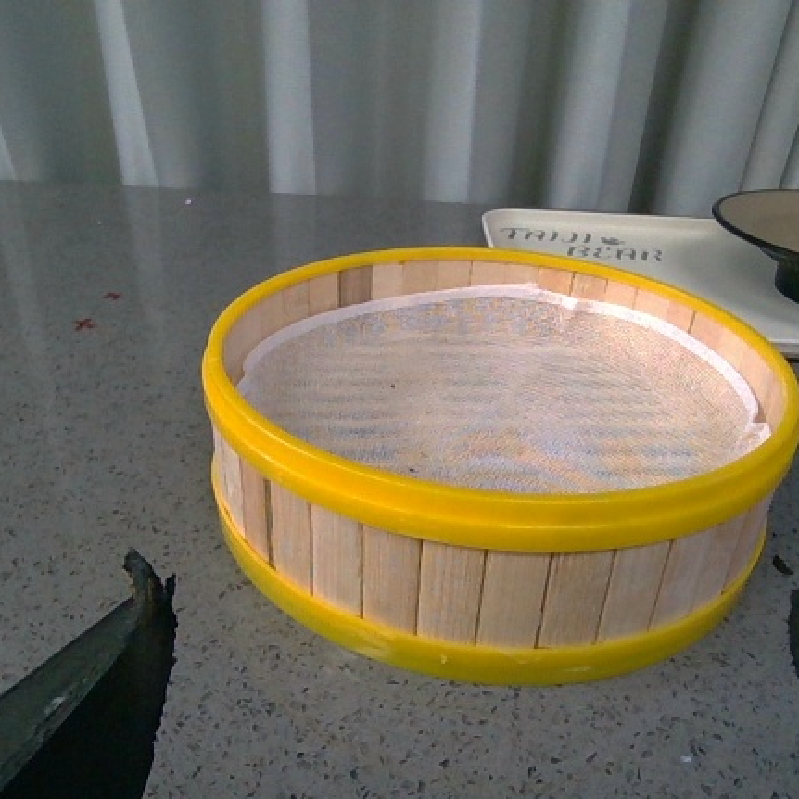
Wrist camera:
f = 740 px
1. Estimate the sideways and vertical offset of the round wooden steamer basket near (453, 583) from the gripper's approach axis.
0.1 inches to the right, 2.5 inches down
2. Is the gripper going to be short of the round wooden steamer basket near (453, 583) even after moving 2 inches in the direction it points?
yes
